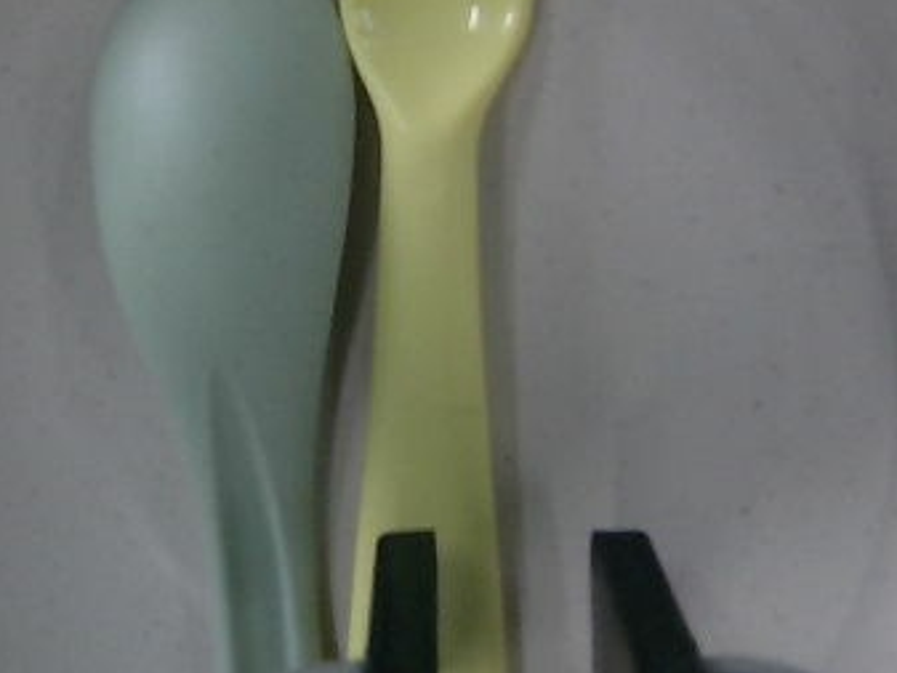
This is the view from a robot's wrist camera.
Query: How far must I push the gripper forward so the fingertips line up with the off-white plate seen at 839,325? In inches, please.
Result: 0.3 in.
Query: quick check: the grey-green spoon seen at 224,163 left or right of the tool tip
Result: Left.
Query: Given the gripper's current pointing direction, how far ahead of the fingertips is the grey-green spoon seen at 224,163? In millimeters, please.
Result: 6 mm.
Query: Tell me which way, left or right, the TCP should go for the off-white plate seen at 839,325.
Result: Right.
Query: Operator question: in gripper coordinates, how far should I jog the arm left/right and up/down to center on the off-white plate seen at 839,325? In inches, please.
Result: Right by 1.7 in / up by 1.4 in.
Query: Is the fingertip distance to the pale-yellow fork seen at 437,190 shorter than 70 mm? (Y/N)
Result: Y.
